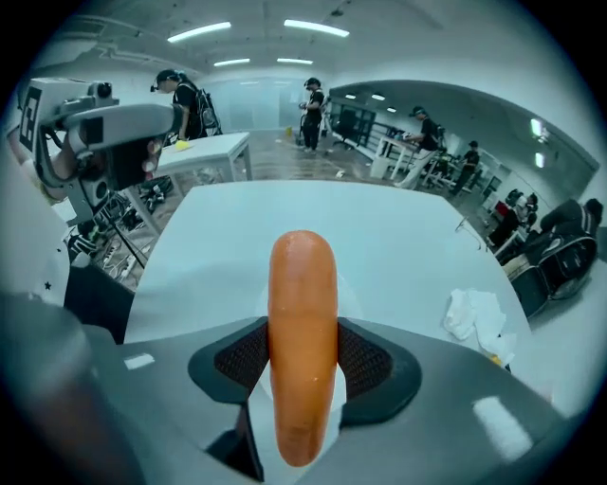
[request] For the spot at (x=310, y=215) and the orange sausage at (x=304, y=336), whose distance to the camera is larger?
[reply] the spot at (x=310, y=215)
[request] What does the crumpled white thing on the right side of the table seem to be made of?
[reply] It looks like thin paper tissue or soft cloth.
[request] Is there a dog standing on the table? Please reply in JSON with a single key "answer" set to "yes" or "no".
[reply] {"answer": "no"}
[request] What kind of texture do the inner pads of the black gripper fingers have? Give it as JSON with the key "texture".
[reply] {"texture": "fine bumpy grid"}
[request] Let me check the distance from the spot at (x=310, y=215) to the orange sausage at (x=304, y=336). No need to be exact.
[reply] ~25 cm
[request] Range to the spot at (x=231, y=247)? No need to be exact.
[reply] ~23 cm
